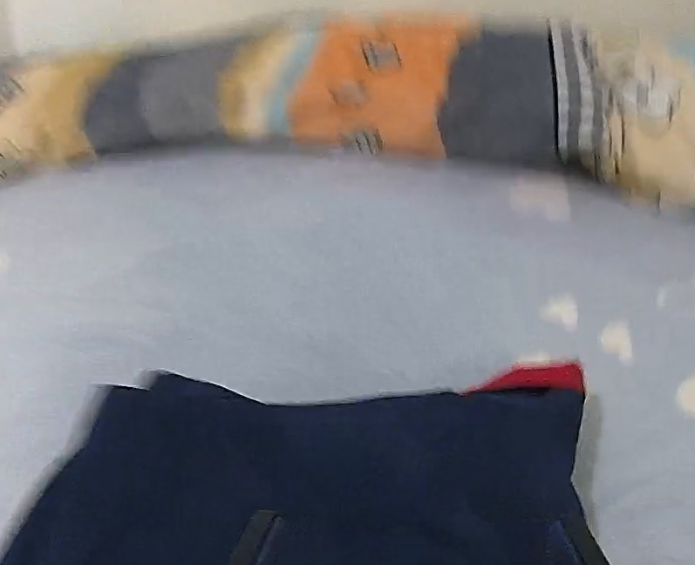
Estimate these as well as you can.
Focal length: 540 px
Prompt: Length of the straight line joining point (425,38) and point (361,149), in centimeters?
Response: The distance is about 17.7 cm.

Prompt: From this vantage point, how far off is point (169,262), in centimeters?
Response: Close to 45.9 cm.

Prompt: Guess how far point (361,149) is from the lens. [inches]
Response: It's roughly 23.2 in from the lens.

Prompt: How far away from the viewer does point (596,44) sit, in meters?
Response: 0.525 m, roughly.

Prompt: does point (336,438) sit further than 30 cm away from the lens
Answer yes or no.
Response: No

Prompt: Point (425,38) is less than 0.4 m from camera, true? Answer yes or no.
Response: No

